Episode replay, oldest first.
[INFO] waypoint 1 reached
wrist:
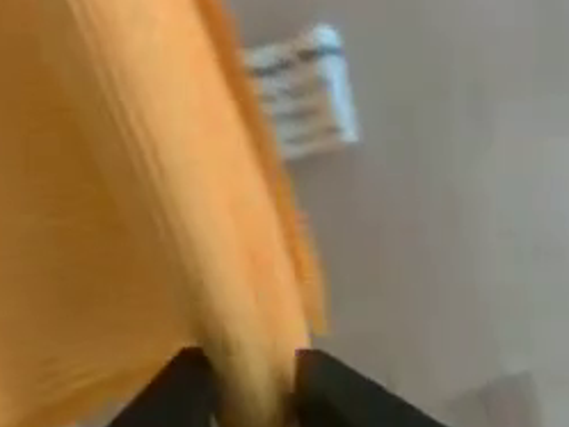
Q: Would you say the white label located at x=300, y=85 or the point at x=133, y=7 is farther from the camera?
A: the white label located at x=300, y=85
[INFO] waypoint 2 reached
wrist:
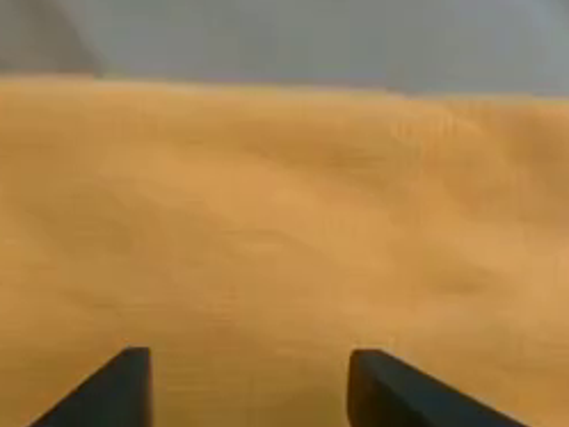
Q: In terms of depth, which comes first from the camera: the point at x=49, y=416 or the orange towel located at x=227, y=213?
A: the point at x=49, y=416
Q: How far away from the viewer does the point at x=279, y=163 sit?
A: 5.6 inches
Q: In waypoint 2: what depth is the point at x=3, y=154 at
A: 5.3 inches
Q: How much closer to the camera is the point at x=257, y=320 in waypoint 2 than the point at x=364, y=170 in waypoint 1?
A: 1.0 inches
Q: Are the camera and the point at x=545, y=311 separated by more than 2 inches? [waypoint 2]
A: yes
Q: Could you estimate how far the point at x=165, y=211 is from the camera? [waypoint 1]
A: 3.8 inches
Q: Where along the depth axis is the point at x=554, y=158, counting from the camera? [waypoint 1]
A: 6.3 inches
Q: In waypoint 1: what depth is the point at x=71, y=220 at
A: 4.9 inches
